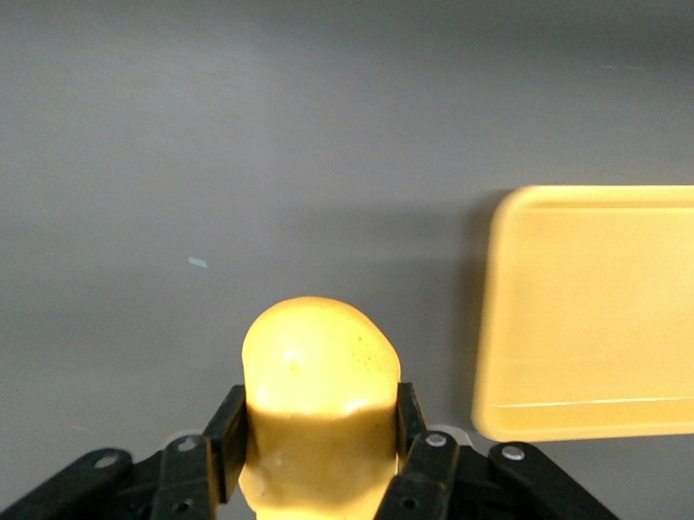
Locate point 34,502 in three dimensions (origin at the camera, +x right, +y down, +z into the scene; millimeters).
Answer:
(-70, 52, 92)

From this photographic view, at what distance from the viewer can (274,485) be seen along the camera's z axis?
5.46 inches

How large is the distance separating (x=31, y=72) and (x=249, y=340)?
332 mm

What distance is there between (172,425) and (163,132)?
0.283m

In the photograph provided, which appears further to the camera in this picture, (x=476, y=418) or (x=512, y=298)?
(x=476, y=418)

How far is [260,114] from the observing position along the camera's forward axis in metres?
0.347

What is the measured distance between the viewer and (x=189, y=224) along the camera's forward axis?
0.368 meters

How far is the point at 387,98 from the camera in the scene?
1.150 ft

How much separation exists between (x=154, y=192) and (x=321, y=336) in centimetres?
28.4

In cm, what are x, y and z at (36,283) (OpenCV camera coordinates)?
(-28.1, 1.7, 37.2)

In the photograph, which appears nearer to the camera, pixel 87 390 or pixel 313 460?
pixel 313 460

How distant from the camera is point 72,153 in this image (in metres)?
0.345

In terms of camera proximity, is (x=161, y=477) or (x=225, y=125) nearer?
(x=161, y=477)

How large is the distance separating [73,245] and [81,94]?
12.7 centimetres

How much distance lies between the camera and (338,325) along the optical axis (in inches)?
5.58

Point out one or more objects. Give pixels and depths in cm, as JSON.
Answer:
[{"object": "potato", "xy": [321, 358], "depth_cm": 13.5}, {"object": "tray", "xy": [590, 314], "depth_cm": 41.6}]

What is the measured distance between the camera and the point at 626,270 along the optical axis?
0.406m

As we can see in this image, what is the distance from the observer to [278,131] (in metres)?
0.352
